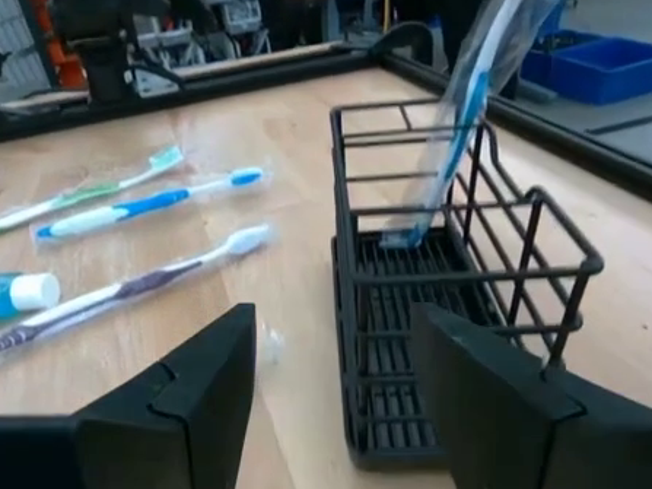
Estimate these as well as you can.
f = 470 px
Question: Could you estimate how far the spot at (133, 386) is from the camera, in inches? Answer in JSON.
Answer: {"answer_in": 2.5}

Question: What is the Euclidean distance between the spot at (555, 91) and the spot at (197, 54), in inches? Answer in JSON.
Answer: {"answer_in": 80.3}

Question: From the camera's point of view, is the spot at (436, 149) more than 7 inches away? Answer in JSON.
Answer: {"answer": true}

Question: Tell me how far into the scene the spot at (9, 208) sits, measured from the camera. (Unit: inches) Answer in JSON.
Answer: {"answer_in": 16.0}

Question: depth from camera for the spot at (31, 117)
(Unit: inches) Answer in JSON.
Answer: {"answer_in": 21.4}

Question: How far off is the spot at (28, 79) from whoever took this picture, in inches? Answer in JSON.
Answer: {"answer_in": 89.9}

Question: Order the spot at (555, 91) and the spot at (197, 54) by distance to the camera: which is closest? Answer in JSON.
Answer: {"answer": "spot at (197, 54)"}

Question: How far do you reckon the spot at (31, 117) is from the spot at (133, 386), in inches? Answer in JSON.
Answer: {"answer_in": 24.1}

